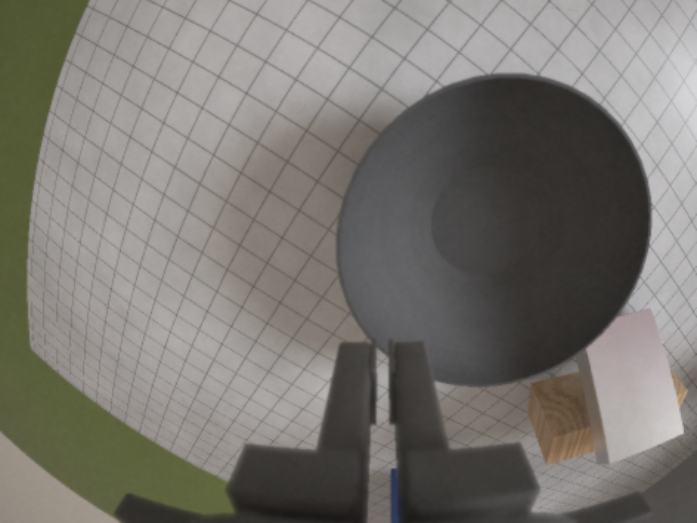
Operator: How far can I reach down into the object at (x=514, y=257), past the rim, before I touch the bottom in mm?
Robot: 46 mm
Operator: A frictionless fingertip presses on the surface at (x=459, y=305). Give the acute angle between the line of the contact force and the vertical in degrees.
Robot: 31 degrees
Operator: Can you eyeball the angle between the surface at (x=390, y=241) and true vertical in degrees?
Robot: 57 degrees
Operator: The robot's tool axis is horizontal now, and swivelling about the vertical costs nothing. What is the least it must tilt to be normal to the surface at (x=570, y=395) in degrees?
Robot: 0 degrees
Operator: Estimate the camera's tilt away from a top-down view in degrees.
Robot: 25 degrees
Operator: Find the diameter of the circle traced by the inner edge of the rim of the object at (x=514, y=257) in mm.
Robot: 151 mm
